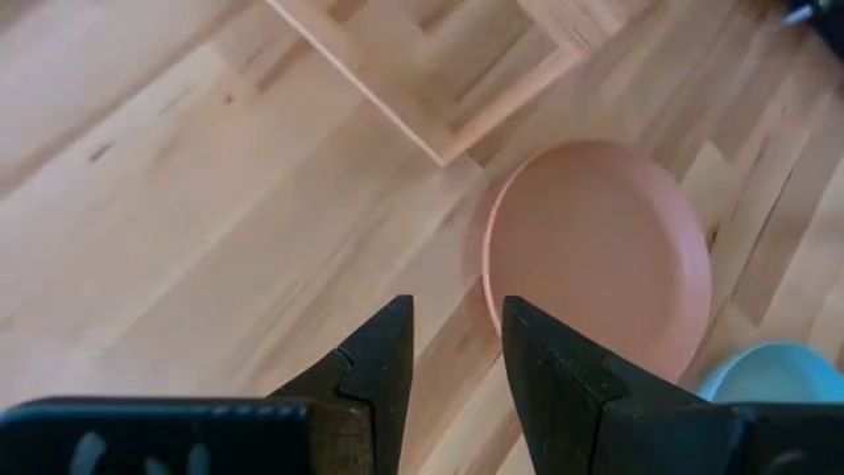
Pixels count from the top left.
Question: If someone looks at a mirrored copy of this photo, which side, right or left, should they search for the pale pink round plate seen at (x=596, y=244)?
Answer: left

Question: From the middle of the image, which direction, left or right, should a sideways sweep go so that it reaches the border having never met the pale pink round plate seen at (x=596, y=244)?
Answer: left

